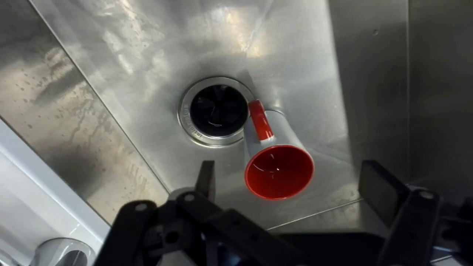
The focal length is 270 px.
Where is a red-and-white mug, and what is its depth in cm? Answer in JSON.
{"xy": [279, 165], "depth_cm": 38.5}
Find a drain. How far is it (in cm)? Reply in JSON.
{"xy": [217, 97], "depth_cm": 42.0}
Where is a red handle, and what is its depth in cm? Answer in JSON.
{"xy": [257, 109], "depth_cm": 32.7}
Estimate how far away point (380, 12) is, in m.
0.346
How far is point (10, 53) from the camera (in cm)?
24.8
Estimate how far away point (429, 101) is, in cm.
37.2
